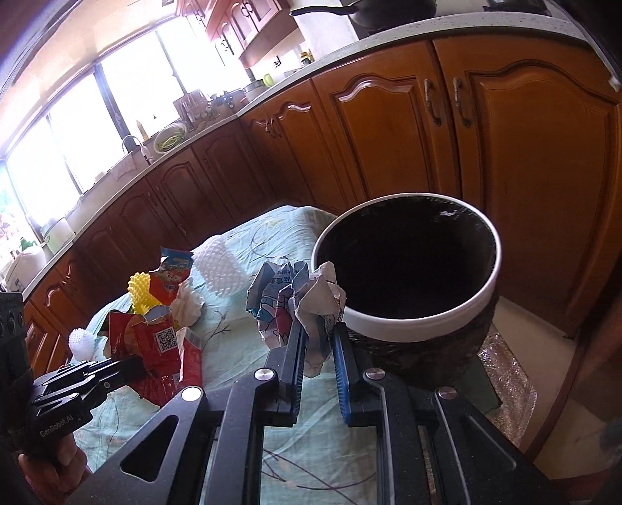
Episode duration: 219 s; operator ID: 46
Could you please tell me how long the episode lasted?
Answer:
The episode lasted 219 s.
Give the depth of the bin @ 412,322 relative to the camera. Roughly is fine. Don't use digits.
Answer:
Sixteen centimetres
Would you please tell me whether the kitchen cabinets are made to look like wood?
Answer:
Yes, the cabinets have a brown wooden look.
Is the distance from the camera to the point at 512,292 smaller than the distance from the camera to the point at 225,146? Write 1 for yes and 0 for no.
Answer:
1
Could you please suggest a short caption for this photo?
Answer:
Gripper tidying up in a kitchen
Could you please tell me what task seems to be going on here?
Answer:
Putting rubbish into a bin
